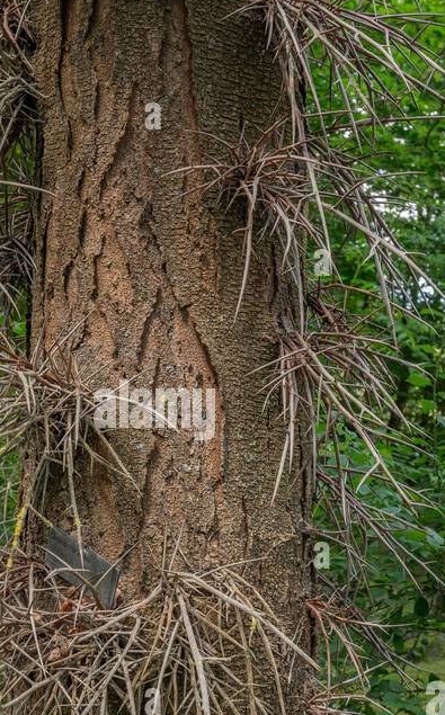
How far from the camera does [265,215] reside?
1.45 m

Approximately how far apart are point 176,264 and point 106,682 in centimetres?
62

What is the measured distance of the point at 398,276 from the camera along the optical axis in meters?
1.50

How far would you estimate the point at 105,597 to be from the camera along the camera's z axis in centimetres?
132

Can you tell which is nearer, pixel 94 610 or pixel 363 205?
pixel 94 610

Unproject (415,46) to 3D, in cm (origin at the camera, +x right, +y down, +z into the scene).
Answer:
(28, -45, 148)

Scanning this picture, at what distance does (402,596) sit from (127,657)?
157 centimetres

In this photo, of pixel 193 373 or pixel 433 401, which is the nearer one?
pixel 193 373

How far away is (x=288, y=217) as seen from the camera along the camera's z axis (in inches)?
54.0

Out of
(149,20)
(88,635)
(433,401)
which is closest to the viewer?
(88,635)

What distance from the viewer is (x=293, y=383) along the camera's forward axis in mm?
1413

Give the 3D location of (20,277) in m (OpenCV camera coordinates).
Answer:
(-0.36, -0.14, 1.70)

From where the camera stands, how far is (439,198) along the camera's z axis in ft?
15.4

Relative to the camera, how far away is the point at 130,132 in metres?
1.47

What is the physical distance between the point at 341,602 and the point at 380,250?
58cm

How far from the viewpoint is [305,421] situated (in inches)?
58.5

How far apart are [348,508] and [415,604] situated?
1084mm

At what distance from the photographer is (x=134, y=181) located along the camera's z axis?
145 cm

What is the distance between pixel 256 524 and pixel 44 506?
32 centimetres

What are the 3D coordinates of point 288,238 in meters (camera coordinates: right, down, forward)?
(0.09, -0.17, 1.38)

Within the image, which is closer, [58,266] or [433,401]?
[58,266]

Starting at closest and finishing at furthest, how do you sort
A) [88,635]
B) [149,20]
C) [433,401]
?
1. [88,635]
2. [149,20]
3. [433,401]

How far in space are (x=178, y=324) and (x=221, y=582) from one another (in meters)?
0.39
